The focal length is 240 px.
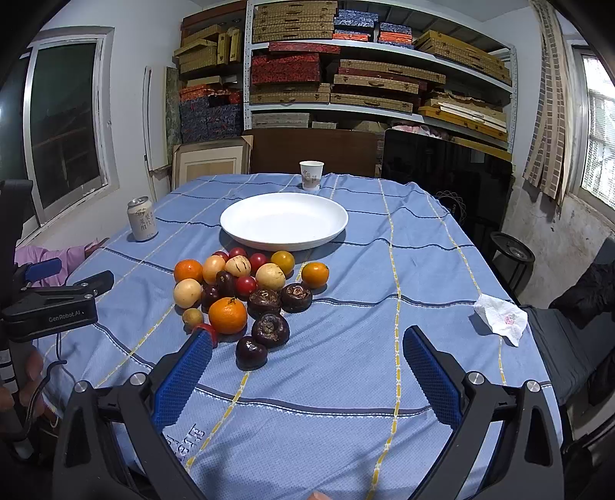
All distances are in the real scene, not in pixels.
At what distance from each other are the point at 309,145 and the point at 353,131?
29.6 cm

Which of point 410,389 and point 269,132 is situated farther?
point 269,132

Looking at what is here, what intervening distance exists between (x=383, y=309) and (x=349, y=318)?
46mm

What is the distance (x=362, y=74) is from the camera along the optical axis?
113.6 cm

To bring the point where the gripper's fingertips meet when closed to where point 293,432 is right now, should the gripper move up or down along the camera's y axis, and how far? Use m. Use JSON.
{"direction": "down", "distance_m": 0.112}

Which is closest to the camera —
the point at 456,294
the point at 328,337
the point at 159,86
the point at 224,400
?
the point at 224,400

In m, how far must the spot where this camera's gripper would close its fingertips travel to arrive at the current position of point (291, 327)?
0.16

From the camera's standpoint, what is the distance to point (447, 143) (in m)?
1.16

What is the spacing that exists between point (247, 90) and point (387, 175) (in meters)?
1.10

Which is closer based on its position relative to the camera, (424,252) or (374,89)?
(424,252)

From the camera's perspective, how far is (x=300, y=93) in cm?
122.9

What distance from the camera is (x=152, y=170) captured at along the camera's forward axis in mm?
1353

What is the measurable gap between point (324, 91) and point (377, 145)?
19.35 inches

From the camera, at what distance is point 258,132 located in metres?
1.40

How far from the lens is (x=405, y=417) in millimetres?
174

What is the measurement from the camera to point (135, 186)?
1.24 meters

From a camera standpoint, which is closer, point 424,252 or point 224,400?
point 224,400

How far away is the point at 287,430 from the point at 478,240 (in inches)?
70.56

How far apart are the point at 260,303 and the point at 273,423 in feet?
0.48

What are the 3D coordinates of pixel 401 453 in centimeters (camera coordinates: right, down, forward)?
(8.0, 16.6, 14.4)

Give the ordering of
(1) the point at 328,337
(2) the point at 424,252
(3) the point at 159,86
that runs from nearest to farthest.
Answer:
(1) the point at 328,337 < (2) the point at 424,252 < (3) the point at 159,86

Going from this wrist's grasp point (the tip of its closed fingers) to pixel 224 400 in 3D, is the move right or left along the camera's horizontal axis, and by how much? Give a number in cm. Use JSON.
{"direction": "left", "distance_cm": 8.3}

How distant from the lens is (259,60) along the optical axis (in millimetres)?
1050

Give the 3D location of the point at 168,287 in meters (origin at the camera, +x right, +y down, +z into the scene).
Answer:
(-0.222, 0.039, 0.327)

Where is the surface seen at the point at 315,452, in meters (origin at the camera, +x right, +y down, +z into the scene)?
(0.006, 0.160, 0.151)

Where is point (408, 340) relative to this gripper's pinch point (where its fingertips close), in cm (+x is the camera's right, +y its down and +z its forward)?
(4.5, 0.0, -2.9)

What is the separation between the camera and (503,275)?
1265mm
